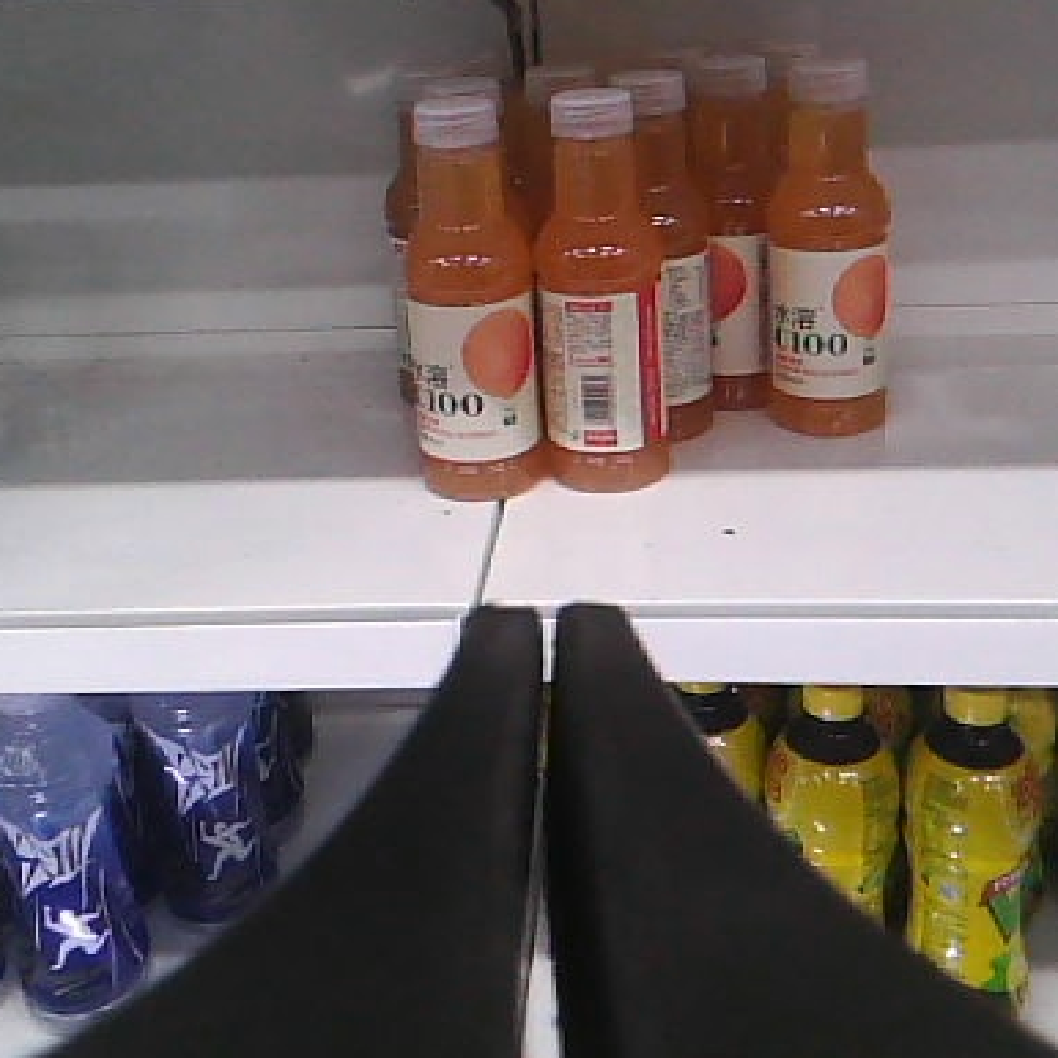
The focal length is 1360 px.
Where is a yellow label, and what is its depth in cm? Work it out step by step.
Position in the image: (968, 818)
Endpoints: (912, 868), (1021, 874)
Size in the image = √((1021 − 912)² + (874 − 868)²) = 109 px
Physical size ≈ 5.2 cm
Depth = focal length × physical size ÷ size in the image = 1360 × 5.2 ÷ 109 = 64.9 cm
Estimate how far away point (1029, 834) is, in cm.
67.7
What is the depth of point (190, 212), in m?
0.892
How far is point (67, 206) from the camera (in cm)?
89.8
